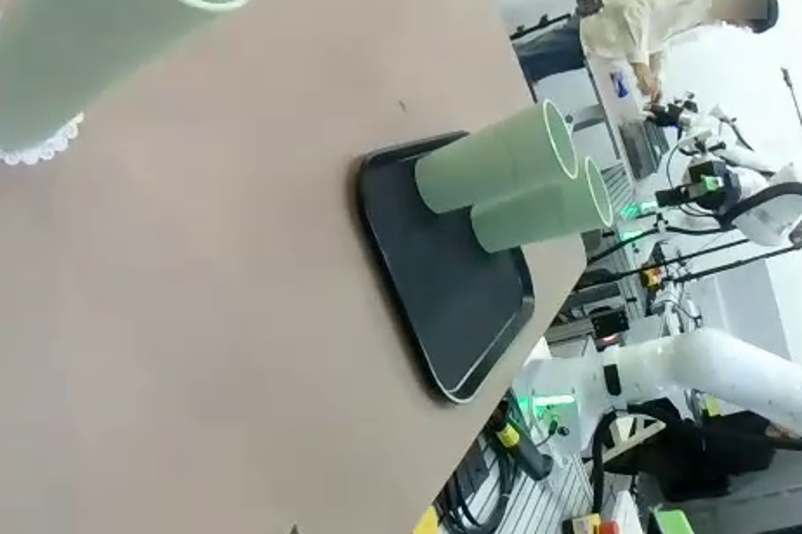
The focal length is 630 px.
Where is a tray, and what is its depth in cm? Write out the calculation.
Position in the image: (462, 299)
Edges: (398, 146), (495, 363)
Apparent size = √((495 - 398)² + (363 - 146)²) = 238 px
True size ≈ 26.3 cm
Depth = focal length × true size / apparent size = 630 × 26.3 / 238 = 69.6 cm
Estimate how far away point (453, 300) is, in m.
0.669
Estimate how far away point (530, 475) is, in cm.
106.3
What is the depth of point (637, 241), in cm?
266.1
